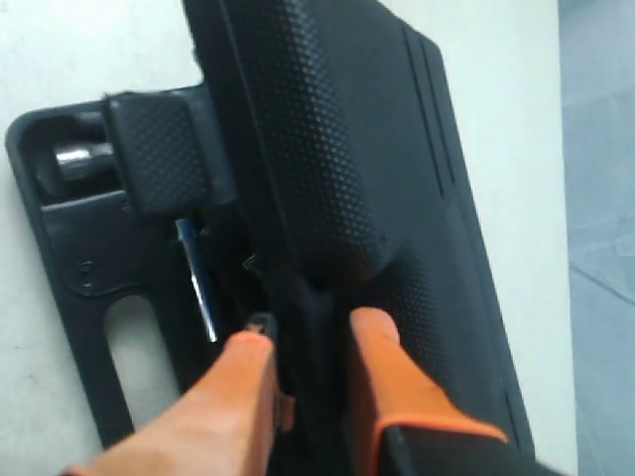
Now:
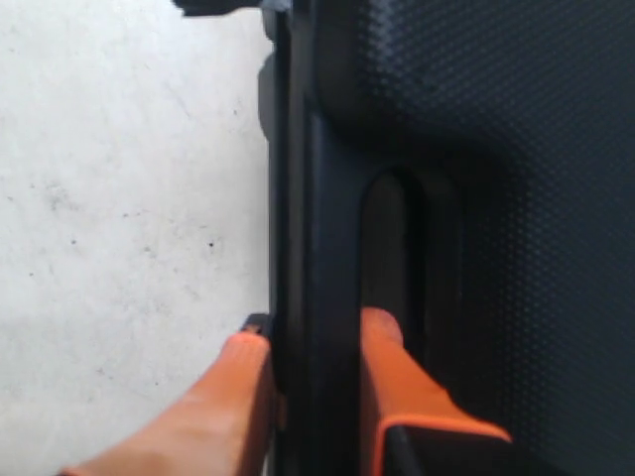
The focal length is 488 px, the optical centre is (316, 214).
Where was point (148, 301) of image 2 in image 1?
[24, 422]
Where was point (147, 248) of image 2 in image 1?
[31, 375]
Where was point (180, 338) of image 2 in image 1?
[48, 453]
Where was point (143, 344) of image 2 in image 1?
[14, 459]
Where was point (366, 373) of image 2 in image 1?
on the gripper
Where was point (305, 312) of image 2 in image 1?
moved
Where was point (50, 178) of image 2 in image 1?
out of view
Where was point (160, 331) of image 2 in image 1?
[31, 447]
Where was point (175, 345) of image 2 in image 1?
[42, 459]
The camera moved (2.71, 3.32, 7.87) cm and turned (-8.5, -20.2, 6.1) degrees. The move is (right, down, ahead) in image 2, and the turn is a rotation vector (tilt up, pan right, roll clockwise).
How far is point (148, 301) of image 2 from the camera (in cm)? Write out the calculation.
In image 1: (24, 422)
Lens distortion: small
Corrected for the turn = (24, 422) rotated by (8.5, 20.2, -6.1) degrees = (247, 338)
Disparity in x = 247 - 148 = 99 px
Pixels from centre = 247 - 316 = -69 px
Depth = (focal length * move right - pixels from centre * move ahead) / disparity = (488 * 2.71 - (-69) * 7.87) / 99 = (1322.48 - (-543.03)) / 99 = 1865.51 / 99 = 18.8 cm
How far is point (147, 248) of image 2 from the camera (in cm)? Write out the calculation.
In image 1: (31, 375)
Lens distortion: small
Corrected for the turn = (31, 375) rotated by (8.5, 20.2, -6.1) degrees = (247, 300)
Disparity in x = 247 - 147 = 100 px
Pixels from centre = 247 - 316 = -69 px
Depth = (focal length * move right - pixels from centre * move ahead) / disparity = (488 * 2.71 - (-69) * 7.87) / 100 = (1322.48 - (-543.03)) / 100 = 1865.51 / 100 = 18.7 cm
